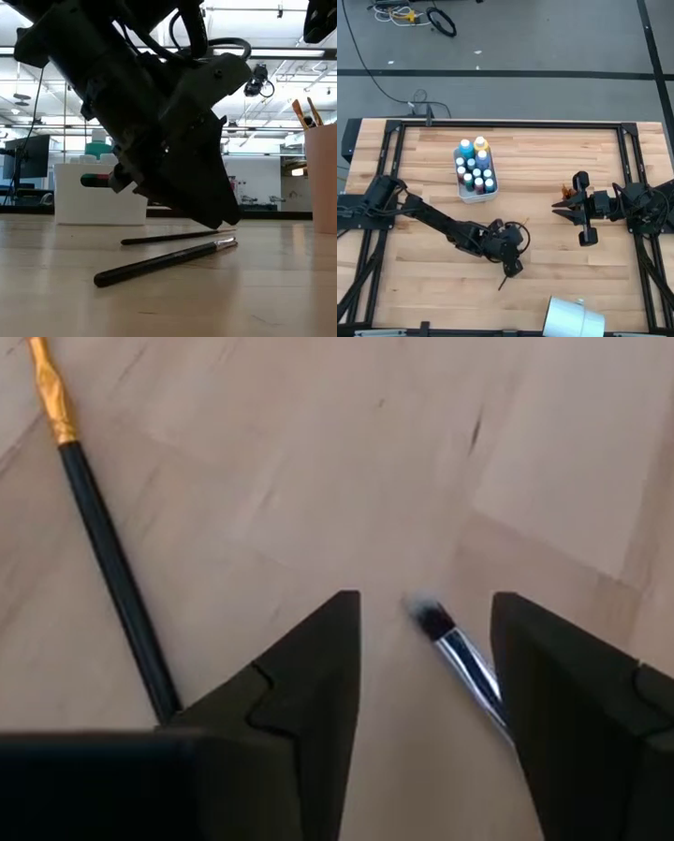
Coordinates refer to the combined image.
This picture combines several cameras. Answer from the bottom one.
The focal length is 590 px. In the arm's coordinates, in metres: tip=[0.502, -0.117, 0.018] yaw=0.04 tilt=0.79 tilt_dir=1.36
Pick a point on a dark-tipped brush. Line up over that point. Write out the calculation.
Dark-tipped brush: pixel (462, 659)
Spot straight below the gripper: (411, 638)
Error right in the image ≈ 0.011 m
Error up in the image ≈ -0.004 m
Image right, in the arm's axes = (cos(yaw), sin(yaw)) = (cos(0.04), sin(0.04)) = (0.999, 0.040)
Image up, in the arm's axes = (-sin(yaw), cos(yaw)) = (-0.040, 0.999)
Move = error right × image right + error up × image up = 0.011 × (0.999, 0.040) + (-0.004) × (-0.040, 0.999) = (0.011, -0.004) m
Goal = tip + move = (0.502, -0.117) + (0.011, -0.004) = (0.513, -0.121) m
Distance to move = √(0.011² + (-0.004)²) = 0.012 m
Lined up already (within 0.02 m)? 0.012 < 0.02, so yes
